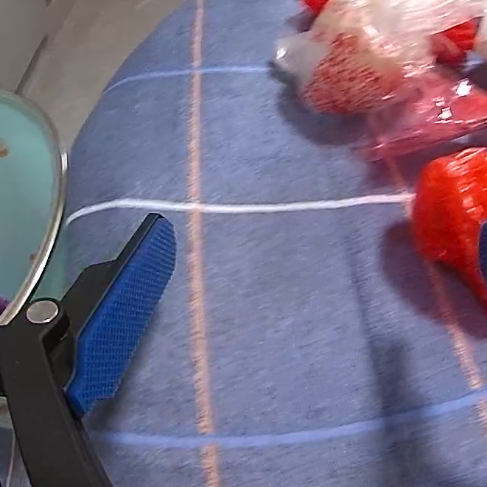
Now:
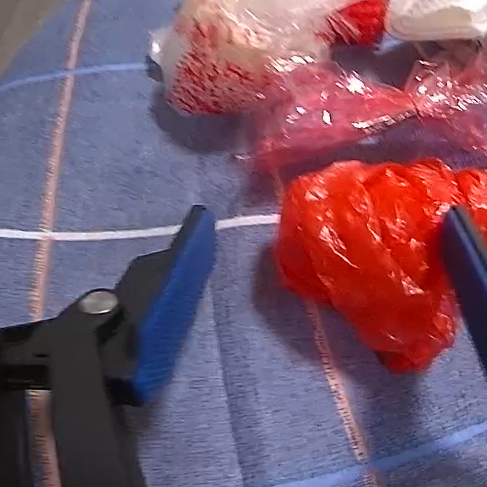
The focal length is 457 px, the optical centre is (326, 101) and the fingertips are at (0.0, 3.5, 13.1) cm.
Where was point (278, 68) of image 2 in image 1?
[406, 74]
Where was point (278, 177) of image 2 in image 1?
[394, 166]
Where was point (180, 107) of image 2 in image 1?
[311, 104]
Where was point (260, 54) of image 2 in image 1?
[392, 61]
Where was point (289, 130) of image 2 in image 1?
[410, 125]
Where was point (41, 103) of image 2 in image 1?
[172, 95]
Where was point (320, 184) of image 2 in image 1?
[459, 164]
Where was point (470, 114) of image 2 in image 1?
out of view
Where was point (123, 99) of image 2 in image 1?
[250, 96]
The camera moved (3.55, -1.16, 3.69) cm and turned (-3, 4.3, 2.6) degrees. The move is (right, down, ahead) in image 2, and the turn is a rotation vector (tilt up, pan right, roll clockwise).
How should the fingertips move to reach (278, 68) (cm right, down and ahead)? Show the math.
Same point in image 1: (406, 74)
Lens distortion: small
Corrected for the turn = (406, 74) rotated by (3, -4.3, -2.6) degrees = (370, 47)
Shift in x = 370 - 278 = 92 px
Pixels from centre = 370 - 326 = 44 px
Depth = (focal length * move right - pixels from centre * move ahead) / shift = (457 * 3.55 - 44 * 3.69) / 92 = (1622.35 - 162.36) / 92 = 1459.99 / 92 = 15.9 cm
Right of the camera = (x - centre x) * depth / focal length = (278 - 326) * 15.9 / 457 = -1.7 cm
Down from the camera = (y - centre y) * depth / focal length = (68 - 101) * 15.9 / 457 = -1.1 cm
Offset = (right, down, depth) - fingertips = (-1.7, -1.1, 15.9) - (0.0, 3.5, 13.1) = (-1.7, -4.6, 2.8) cm
Would closing now pinch that exact spot? no
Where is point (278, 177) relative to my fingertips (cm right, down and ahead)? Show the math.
Same point in image 1: (394, 166)
Lens distortion: small
Corrected for the turn = (394, 166) rotated by (3, -4.3, -2.6) degrees = (361, 139)
Shift in x = 361 - 278 = 83 px
Pixels from centre = 361 - 326 = 35 px
Depth = (focal length * move right - pixels from centre * move ahead) / shift = (457 * 3.55 - 35 * 3.69) / 83 = (1622.35 - 129.15) / 83 = 1493.2 / 83 = 18.0 cm
Right of the camera = (x - centre x) * depth / focal length = (278 - 326) * 18.0 / 457 = -1.9 cm
Down from the camera = (y - centre y) * depth / focal length = (177 - 101) * 18.0 / 457 = 3.0 cm
Offset = (right, down, depth) - fingertips = (-1.9, 3.0, 18.0) - (0.0, 3.5, 13.1) = (-1.9, -0.5, 4.9) cm
Would closing now pinch that exact spot? no
